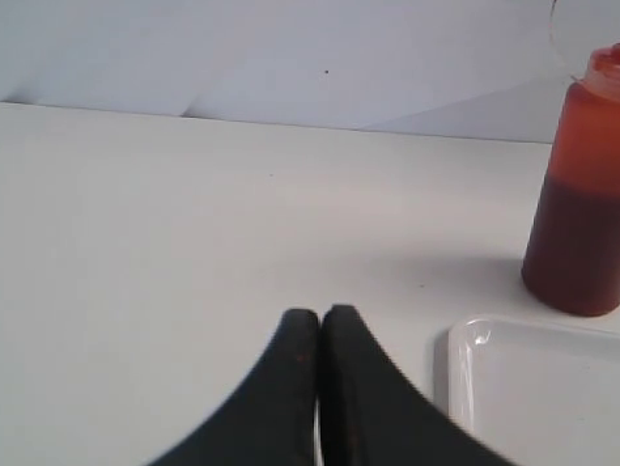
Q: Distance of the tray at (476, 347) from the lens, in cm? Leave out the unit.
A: 40.9
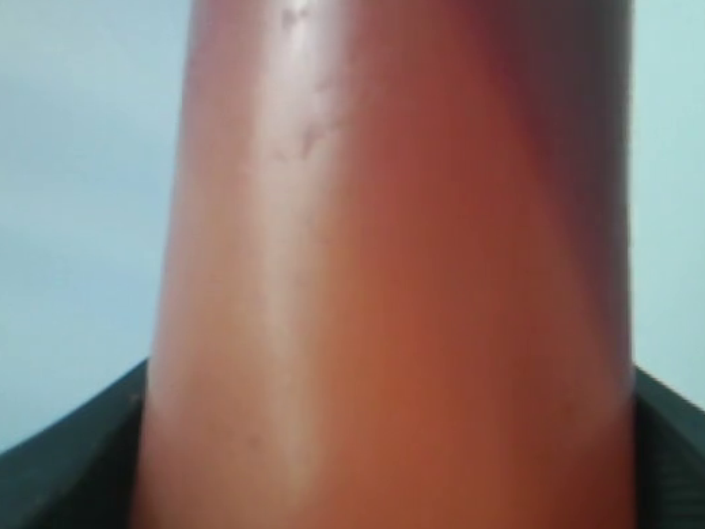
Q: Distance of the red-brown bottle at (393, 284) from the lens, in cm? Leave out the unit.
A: 7.5
